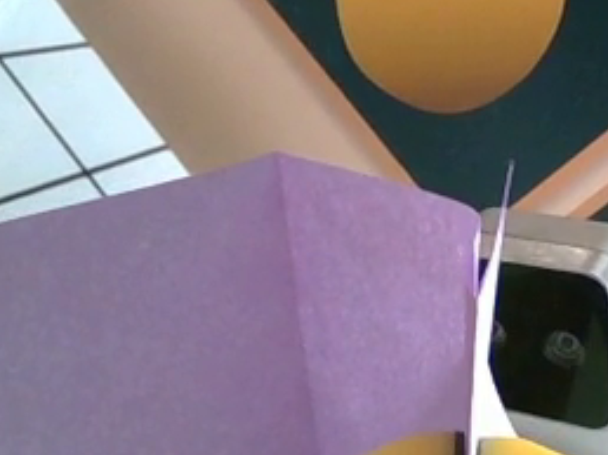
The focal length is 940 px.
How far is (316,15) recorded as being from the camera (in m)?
0.726

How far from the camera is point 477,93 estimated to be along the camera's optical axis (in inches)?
27.11

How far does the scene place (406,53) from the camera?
2.307ft

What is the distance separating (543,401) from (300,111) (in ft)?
1.834

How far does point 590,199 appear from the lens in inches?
26.43

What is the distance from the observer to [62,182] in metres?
0.628

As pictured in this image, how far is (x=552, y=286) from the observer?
0.642 feet

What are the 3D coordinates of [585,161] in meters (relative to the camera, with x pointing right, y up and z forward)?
(0.208, 0.048, 0.667)

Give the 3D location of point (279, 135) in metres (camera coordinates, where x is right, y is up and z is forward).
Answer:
(-0.018, 0.075, 0.762)

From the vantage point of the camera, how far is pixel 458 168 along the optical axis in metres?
0.709

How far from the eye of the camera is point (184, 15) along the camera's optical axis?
77.3 centimetres

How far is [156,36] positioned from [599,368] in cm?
64.1
